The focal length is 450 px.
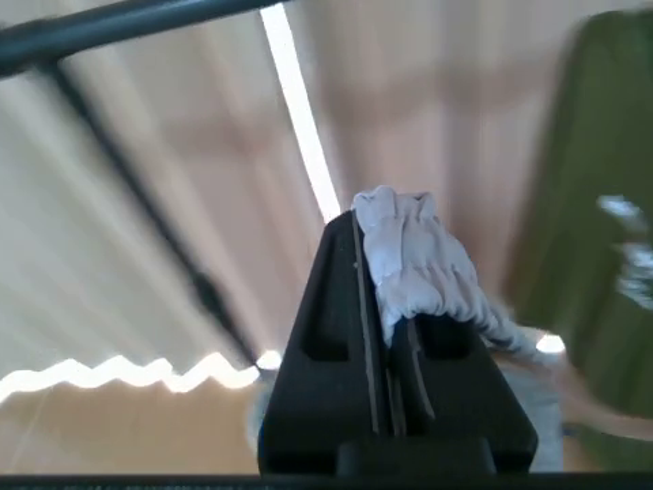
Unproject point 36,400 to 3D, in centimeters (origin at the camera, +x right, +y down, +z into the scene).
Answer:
(-92.2, 49.5, 139.7)

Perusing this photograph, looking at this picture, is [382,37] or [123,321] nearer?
[382,37]

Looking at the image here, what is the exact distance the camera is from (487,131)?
650 millimetres

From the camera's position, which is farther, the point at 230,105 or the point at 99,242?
the point at 99,242

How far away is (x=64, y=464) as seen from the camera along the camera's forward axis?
48.58 inches

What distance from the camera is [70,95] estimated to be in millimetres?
306

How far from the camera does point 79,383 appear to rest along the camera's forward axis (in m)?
1.398

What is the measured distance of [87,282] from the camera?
3.168 ft

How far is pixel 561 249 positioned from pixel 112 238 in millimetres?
779

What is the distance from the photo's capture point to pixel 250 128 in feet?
2.153

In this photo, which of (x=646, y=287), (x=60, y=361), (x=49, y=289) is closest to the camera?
(x=646, y=287)

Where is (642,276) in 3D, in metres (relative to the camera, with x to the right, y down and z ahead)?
(0.326, 0.033, 0.438)

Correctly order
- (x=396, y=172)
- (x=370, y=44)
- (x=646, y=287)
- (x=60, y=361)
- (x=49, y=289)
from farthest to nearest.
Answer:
(x=60, y=361) → (x=49, y=289) → (x=396, y=172) → (x=370, y=44) → (x=646, y=287)

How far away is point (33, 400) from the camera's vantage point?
4.593 ft

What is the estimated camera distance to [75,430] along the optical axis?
4.259 ft

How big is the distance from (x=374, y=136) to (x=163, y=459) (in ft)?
3.421

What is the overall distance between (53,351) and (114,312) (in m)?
0.333

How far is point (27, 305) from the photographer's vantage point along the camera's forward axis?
1042 mm

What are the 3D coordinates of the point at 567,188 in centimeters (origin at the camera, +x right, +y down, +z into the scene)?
(29.3, -6.9, 52.0)

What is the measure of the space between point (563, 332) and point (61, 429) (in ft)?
4.563

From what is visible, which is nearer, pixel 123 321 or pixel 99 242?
pixel 99 242

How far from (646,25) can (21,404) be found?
177.0cm

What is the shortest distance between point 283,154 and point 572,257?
1.429 feet
